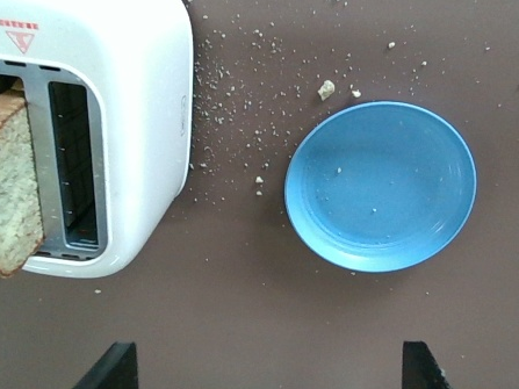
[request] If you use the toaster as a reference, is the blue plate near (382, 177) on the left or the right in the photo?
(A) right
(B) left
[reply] A
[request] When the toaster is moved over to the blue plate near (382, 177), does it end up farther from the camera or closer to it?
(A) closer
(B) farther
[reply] B
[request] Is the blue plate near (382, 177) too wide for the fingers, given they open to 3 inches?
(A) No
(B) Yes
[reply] B
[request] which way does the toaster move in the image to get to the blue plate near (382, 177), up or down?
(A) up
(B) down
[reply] B
